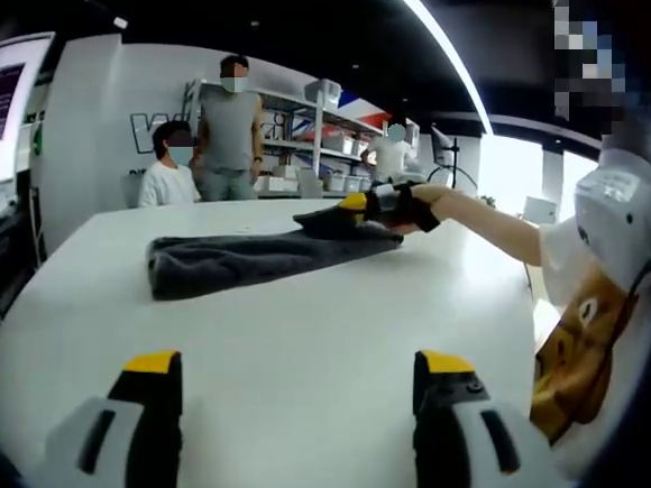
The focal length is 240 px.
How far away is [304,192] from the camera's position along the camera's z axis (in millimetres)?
2595

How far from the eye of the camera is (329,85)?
2.96 m

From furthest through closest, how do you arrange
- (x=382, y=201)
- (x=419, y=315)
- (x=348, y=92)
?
(x=348, y=92), (x=382, y=201), (x=419, y=315)

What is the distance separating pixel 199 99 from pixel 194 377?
2.80 metres

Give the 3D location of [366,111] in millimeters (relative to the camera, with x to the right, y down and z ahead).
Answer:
(886, -2755, 4339)

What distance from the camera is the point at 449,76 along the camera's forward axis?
3.26 m

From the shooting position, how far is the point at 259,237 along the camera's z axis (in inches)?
16.05

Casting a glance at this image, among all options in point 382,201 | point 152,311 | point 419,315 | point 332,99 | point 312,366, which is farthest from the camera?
point 332,99

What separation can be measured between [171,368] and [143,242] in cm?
44.6

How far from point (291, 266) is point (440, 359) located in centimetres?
25.5

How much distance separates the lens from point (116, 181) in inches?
61.47

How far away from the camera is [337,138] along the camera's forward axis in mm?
3277

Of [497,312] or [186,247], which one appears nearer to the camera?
[497,312]

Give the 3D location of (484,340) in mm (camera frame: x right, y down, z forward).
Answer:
(172, 101, 196)

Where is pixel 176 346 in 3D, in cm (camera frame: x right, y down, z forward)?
(-12.3, 8.5, 15.5)

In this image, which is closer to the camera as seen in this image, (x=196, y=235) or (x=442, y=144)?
(x=196, y=235)

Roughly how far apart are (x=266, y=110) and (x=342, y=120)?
122.5 centimetres

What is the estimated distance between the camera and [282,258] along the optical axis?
1.066ft

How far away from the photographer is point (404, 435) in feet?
0.34

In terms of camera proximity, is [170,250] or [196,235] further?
[196,235]

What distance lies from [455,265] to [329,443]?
0.44m

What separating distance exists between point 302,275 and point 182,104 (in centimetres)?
264.8

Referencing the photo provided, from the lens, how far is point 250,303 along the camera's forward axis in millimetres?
242
